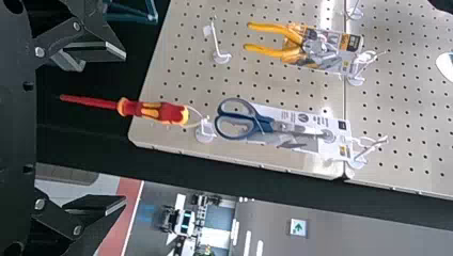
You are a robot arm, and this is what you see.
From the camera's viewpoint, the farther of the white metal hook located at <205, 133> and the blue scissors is the white metal hook.
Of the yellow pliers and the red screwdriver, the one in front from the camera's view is the red screwdriver.
